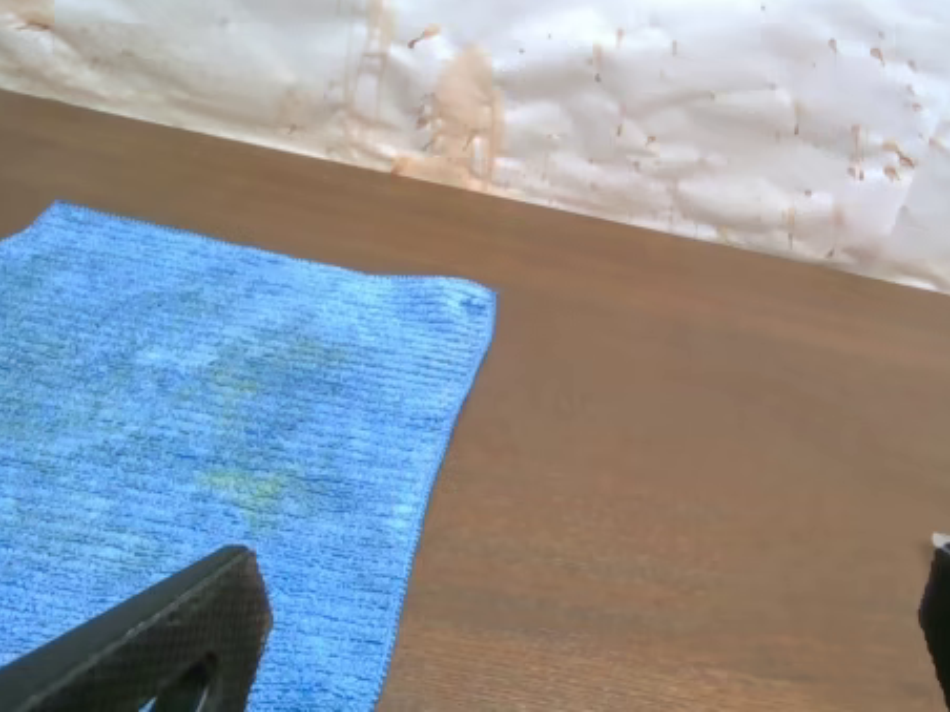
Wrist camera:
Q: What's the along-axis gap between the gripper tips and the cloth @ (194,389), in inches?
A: 8 in
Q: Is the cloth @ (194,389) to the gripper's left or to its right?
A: left
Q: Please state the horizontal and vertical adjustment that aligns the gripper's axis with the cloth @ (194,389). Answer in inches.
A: 8 in left, then 4 in down
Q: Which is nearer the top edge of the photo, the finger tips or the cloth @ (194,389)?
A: the cloth @ (194,389)
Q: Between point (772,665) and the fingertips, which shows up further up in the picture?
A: the fingertips
